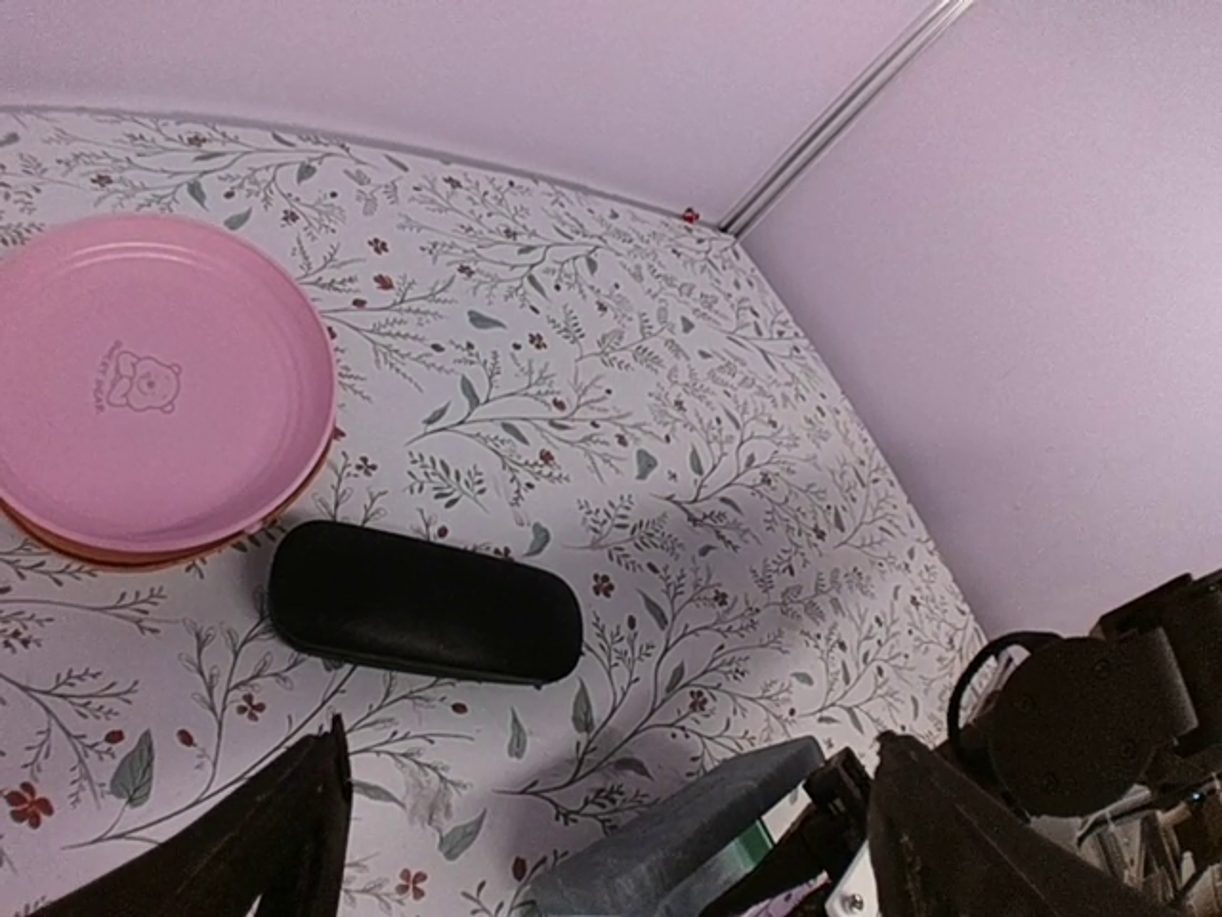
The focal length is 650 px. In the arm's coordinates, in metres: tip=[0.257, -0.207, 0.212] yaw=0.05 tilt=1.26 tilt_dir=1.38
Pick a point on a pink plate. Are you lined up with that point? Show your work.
Pink plate: pixel (167, 363)
Going straight down, the gripper lands at: (318, 847)
Offset right in the picture ≈ -0.140 m
Offset up in the picture ≈ 0.193 m
Picture right, in the arm's axes = (cos(yaw), sin(yaw)) = (cos(0.05), sin(0.05)) = (0.999, 0.050)
Picture up, in the arm's axes = (-sin(yaw), cos(yaw)) = (-0.050, 0.999)
Move = offset right × picture right + offset up × picture up = -0.140 × (0.999, 0.050) + 0.193 × (-0.050, 0.999) = (-0.150, 0.186) m
Target = tip + move = (0.257, -0.207) + (-0.150, 0.186) = (0.107, -0.021) m
Distance to move = √((-0.150)² + 0.186²) = 0.239 m
Lined up (within 0.02 m)? 0.239 ≥ 0.02, so no
